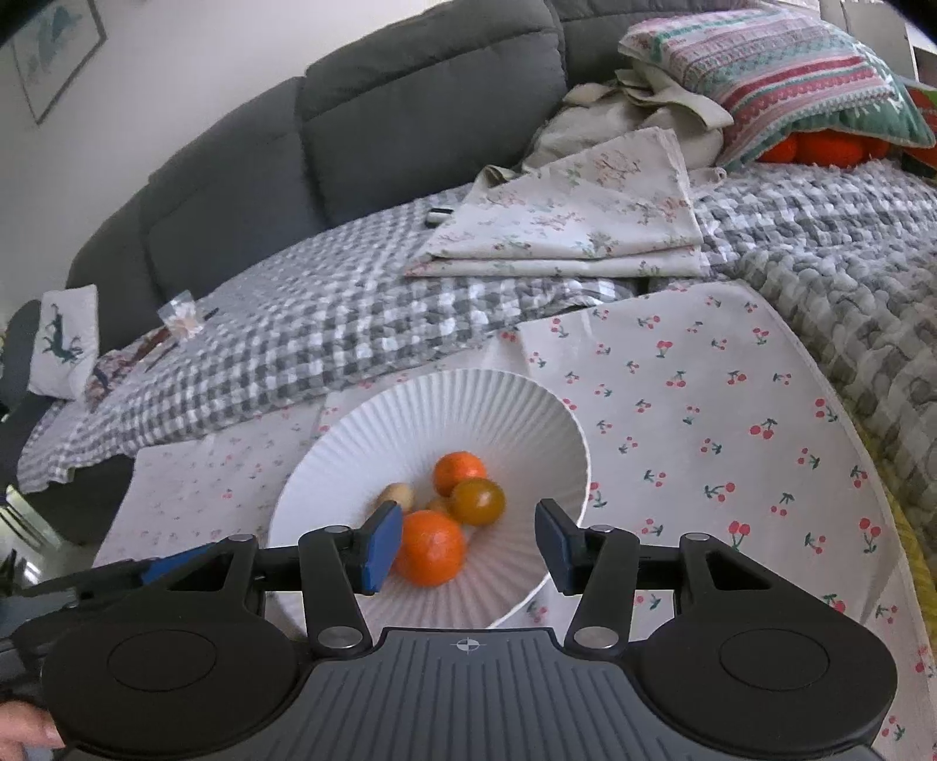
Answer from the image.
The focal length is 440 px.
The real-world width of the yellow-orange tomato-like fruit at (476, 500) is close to 3.2 cm.
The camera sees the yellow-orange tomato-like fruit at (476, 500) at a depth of 24.2 cm.
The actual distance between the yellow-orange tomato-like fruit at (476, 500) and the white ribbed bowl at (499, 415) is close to 7.5 cm.
